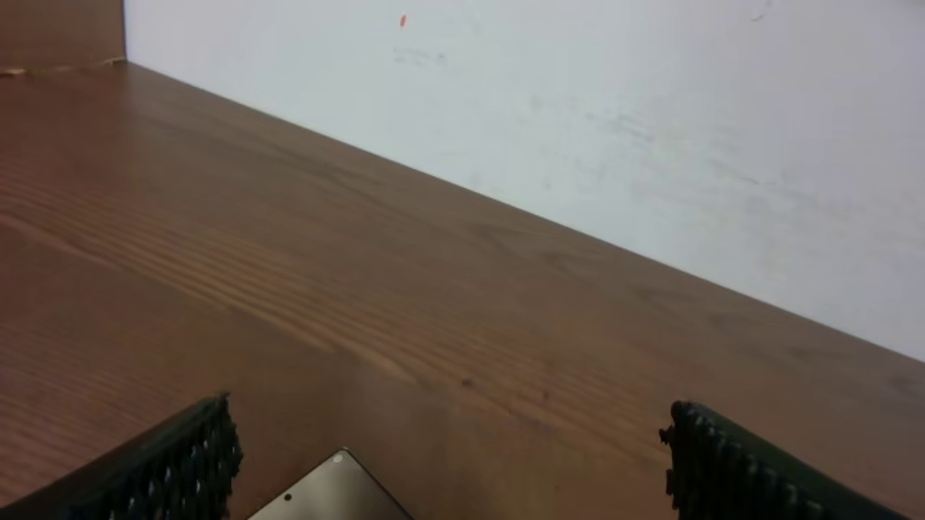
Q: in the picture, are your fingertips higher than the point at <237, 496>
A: Yes.
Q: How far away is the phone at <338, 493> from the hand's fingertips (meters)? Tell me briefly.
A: The gap from the gripper tips to the phone at <338, 493> is around 0.183 m.
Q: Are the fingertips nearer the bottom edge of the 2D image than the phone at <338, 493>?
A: No.
